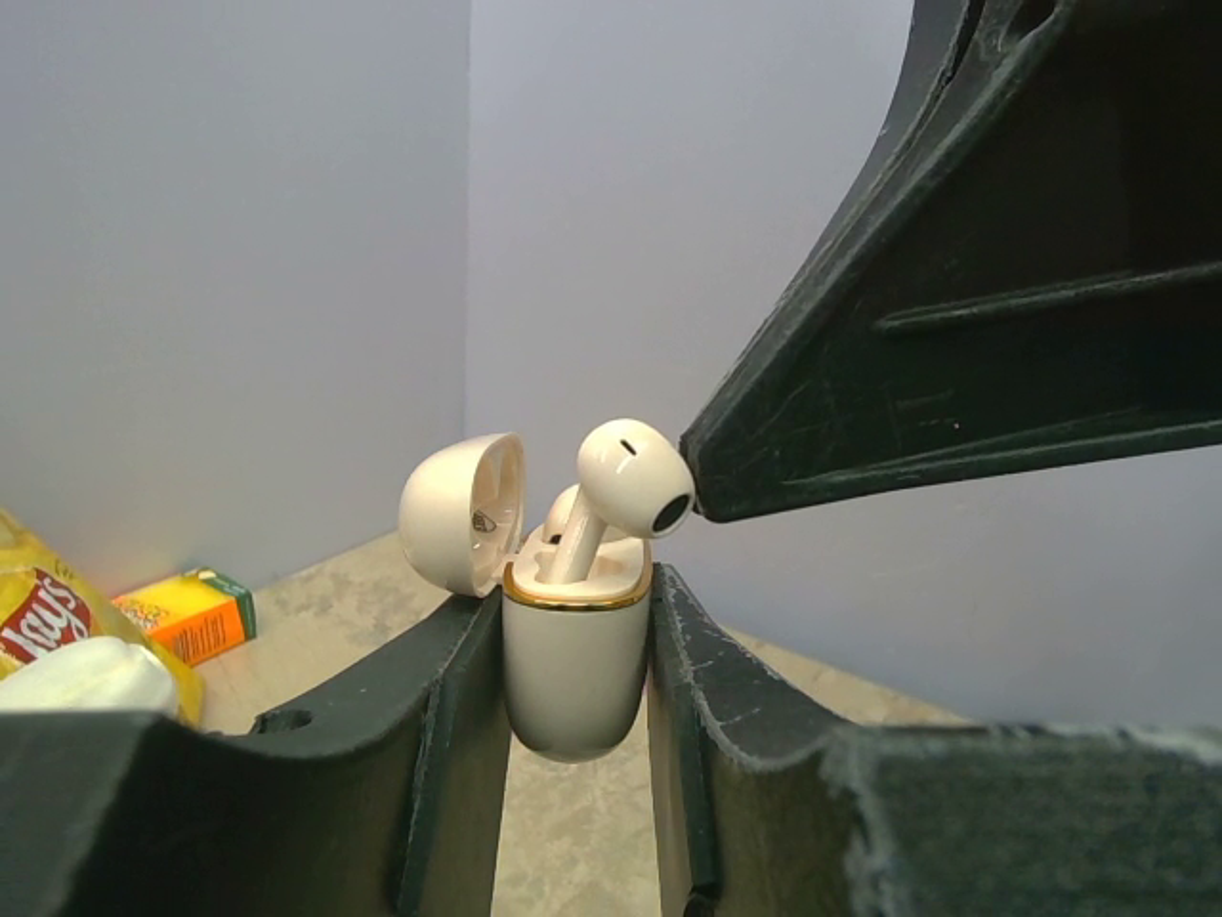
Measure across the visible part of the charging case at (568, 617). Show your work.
Actual span ~ 5.0 cm
Edges: (460, 444), (633, 722)
Span in pixels = sqrt((633 - 460)**2 + (722 - 444)**2) = 327 px
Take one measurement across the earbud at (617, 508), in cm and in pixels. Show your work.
Actual span ~ 1.5 cm
Edges: (577, 497), (676, 526)
Span in pixels = sqrt((676 - 577)**2 + (526 - 497)**2) = 103 px
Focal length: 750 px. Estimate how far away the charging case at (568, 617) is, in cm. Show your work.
Distance from the camera = focal length * actual span / span in pixels = 750 * 5.0 / 327 = 11.5 cm
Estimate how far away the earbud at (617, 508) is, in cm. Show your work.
Distance from the camera = focal length * actual span / span in pixels = 750 * 1.5 / 103 = 10.9 cm
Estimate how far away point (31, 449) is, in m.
0.54
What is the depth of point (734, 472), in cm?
10.8
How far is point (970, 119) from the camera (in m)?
0.10
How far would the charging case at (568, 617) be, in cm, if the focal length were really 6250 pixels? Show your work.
Distance from the camera = focal length * actual span / span in pixels = 6250 * 5.0 / 327 = 95.6 cm
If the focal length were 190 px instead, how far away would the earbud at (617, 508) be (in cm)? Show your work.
Distance from the camera = focal length * actual span / span in pixels = 190 * 1.5 / 103 = 2.8 cm
